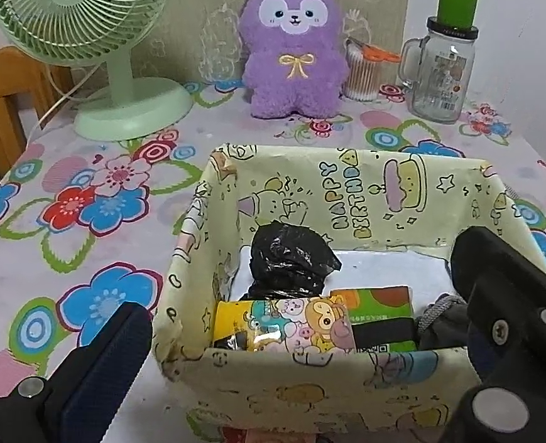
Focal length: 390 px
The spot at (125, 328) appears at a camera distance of 9.9 cm.
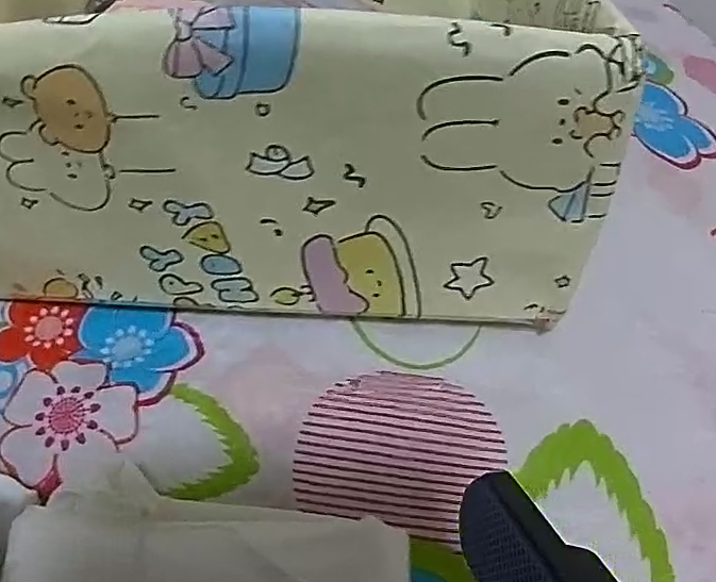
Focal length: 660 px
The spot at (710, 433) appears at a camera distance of 18.0 cm.
